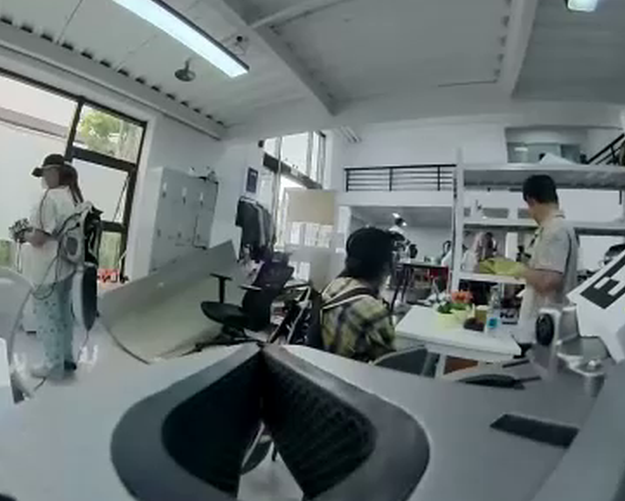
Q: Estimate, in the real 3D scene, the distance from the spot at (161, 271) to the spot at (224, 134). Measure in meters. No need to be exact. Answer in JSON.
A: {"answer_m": 2.37}
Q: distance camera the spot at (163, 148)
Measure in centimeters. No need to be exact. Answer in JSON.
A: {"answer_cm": 293}
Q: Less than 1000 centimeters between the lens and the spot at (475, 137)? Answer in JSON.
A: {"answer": true}
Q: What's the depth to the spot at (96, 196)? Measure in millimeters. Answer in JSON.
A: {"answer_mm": 2464}
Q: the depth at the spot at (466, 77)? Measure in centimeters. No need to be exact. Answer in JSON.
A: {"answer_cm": 218}
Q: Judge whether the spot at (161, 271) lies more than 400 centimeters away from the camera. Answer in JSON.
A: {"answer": false}
